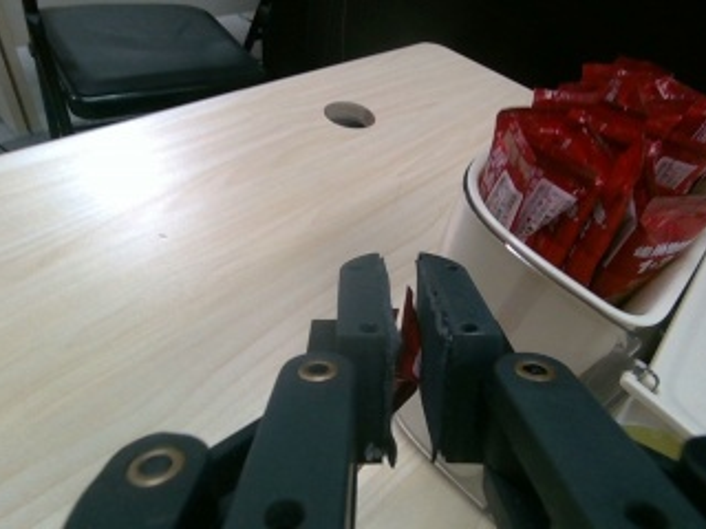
<question>Which has the lower depth value, the spot at (60, 31) or the spot at (512, 184)?</question>
<answer>spot at (512, 184)</answer>
<question>How far away does the white container near (535, 303) sit from the point where this was shot (centimeters)?</question>
<answer>14.2</answer>
<question>Please determine whether the spot at (460, 250) is closer to the camera than the spot at (270, 150). Yes or no?</question>
<answer>Yes</answer>
<question>Is the spot at (704, 232) less than 7 cm out from the lens? Yes or no?</question>
<answer>No</answer>
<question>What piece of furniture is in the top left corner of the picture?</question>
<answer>A black chair</answer>
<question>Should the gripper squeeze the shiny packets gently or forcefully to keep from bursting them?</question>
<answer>Gently</answer>
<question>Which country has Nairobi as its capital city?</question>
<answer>Nairobi is the capital city of Kenya.</answer>
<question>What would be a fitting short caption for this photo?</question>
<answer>Robot gripper at work over a table</answer>
